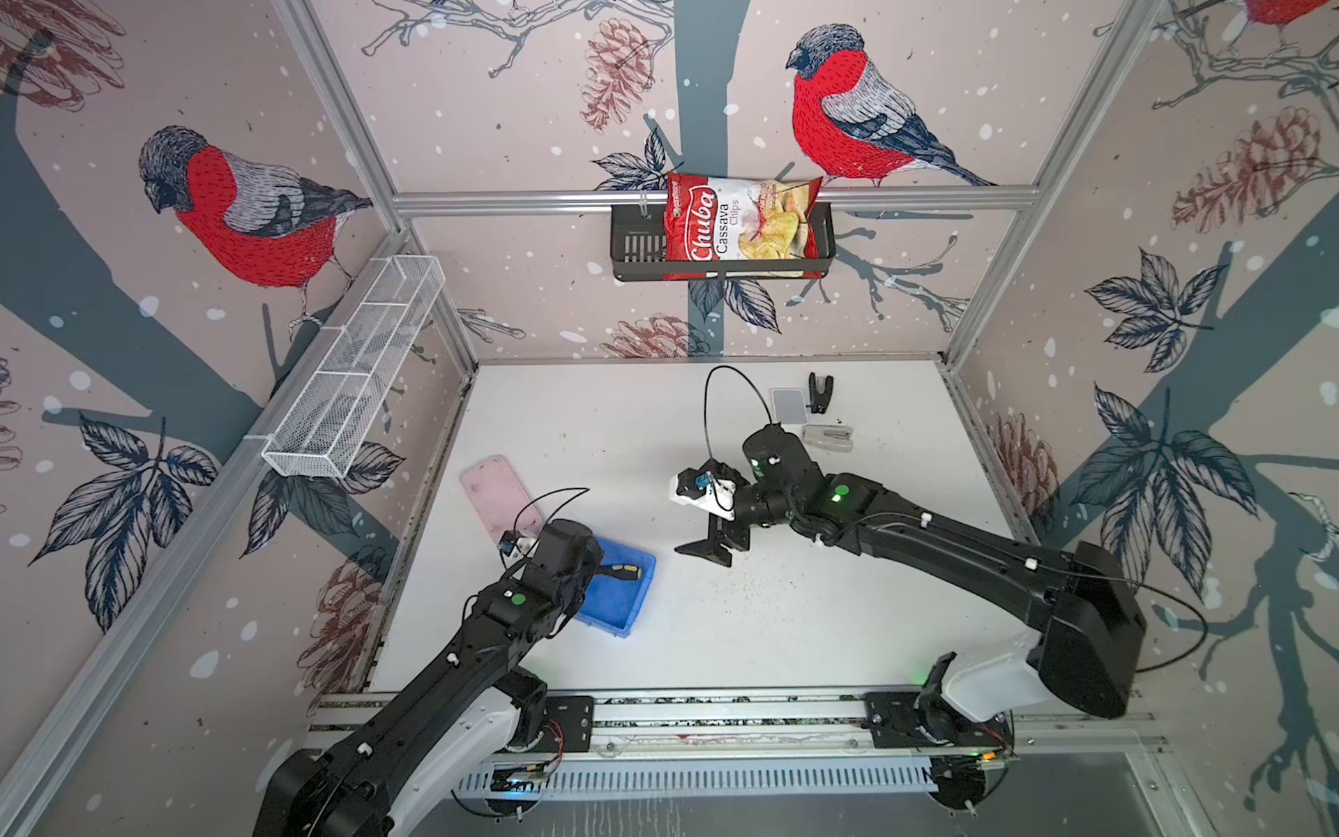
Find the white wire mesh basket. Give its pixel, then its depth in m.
(356, 357), 0.809 m
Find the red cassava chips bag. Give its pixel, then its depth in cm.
(709, 217), 89.2 cm
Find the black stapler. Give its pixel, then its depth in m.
(818, 401), 1.122 m
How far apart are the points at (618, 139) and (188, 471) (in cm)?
77.1
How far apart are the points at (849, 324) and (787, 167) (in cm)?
42.3
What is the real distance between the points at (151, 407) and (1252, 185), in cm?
126.3
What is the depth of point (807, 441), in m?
1.066
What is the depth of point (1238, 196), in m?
0.607
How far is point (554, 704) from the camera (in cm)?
76.1
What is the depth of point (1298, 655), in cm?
56.9
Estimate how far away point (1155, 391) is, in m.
0.722
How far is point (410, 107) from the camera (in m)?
0.830
